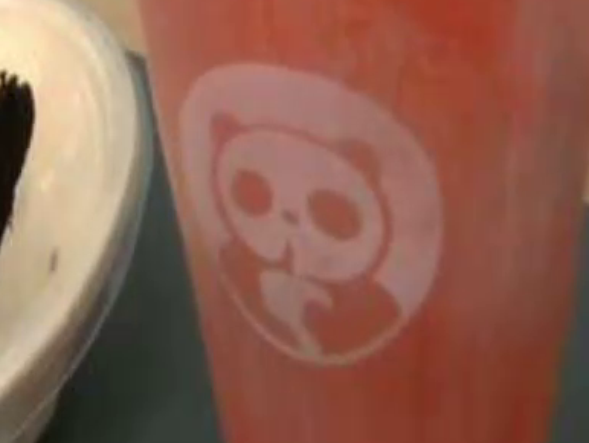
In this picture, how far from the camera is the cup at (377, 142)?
~7.9 cm
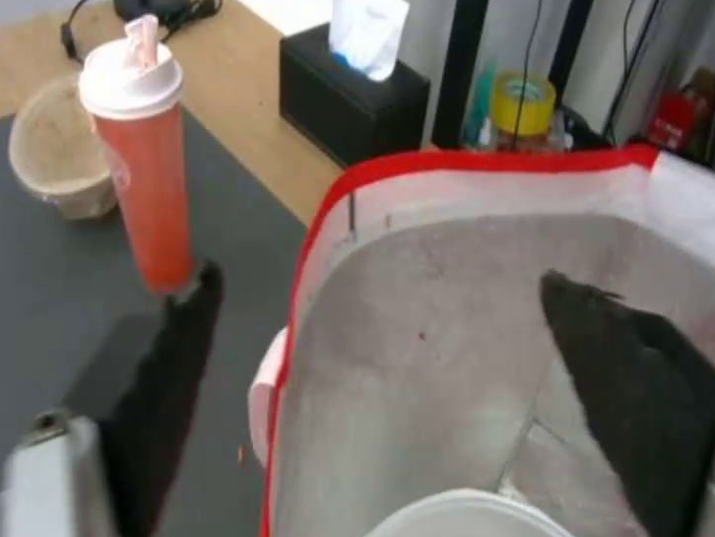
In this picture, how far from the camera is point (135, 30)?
~39.8 cm
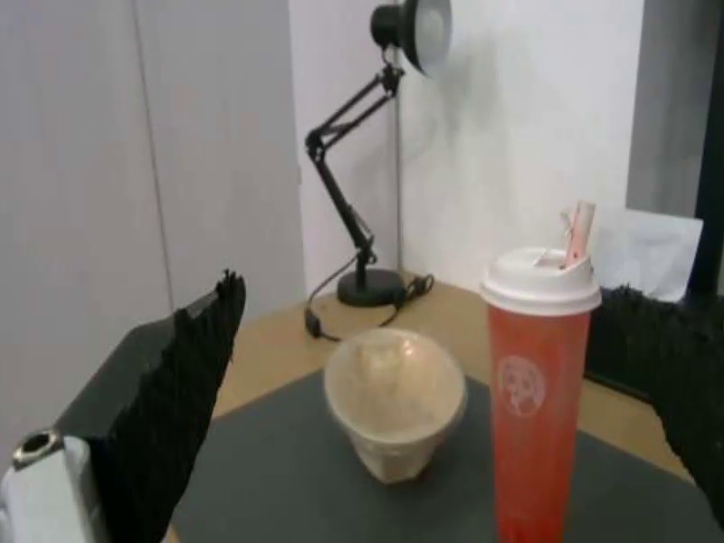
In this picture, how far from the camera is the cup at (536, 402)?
~31.0 cm
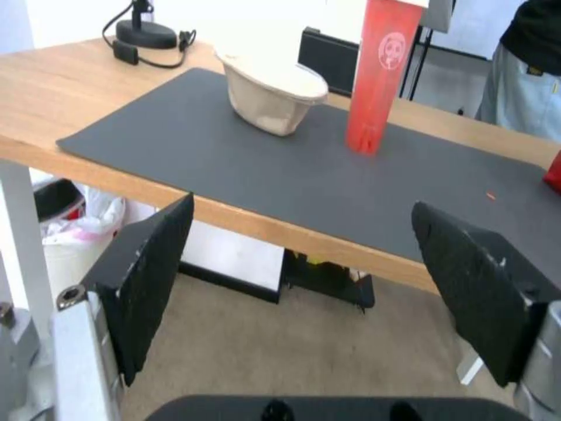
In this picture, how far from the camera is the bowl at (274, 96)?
~38.8 cm
